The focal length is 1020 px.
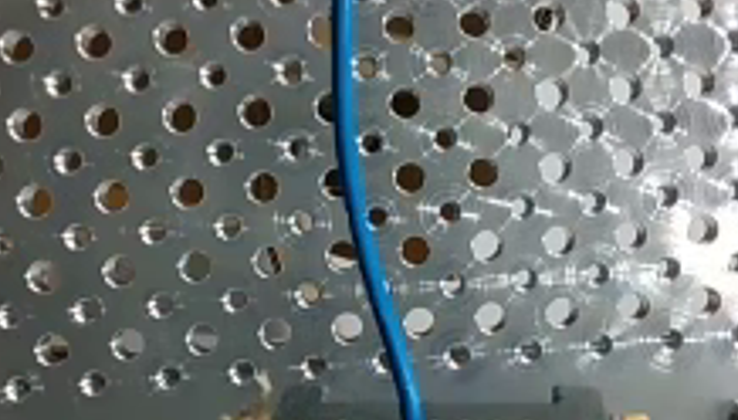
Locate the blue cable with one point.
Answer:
(360,187)

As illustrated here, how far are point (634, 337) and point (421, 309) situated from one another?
0.060 metres

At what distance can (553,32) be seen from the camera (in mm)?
278

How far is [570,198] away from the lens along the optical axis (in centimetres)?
27.9

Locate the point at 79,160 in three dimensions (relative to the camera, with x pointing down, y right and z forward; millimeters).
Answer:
(-13, -77, 281)

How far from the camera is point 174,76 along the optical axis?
0.278 metres

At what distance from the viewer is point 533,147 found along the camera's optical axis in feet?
0.914

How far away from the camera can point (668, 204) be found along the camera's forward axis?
0.279 m

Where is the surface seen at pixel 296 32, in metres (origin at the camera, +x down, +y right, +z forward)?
(-0.047, -0.019, 0.278)

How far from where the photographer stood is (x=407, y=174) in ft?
0.928

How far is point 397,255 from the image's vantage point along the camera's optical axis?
279mm

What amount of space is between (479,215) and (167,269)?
0.282ft

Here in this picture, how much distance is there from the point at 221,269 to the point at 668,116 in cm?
12.9

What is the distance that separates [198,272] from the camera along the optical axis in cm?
28.1

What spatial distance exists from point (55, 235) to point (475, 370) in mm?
119
